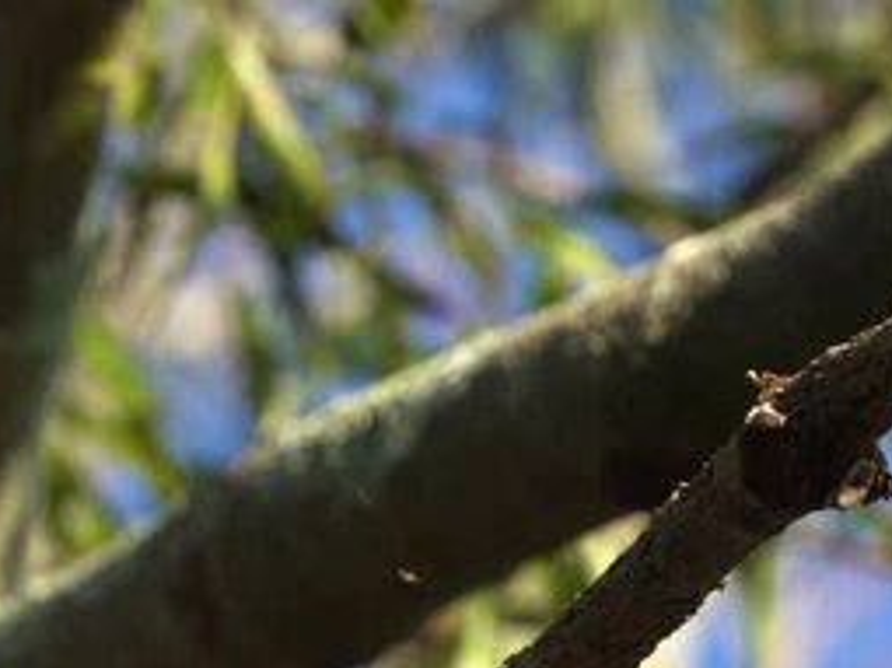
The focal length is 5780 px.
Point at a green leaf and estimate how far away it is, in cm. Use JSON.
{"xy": [274, 120], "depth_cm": 186.3}
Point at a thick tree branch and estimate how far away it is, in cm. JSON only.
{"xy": [292, 592], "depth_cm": 149.0}
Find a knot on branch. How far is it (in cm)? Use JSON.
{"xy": [806, 456], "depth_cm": 118.2}
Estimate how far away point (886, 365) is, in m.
1.175
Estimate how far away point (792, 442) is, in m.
1.182
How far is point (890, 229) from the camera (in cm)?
140.2
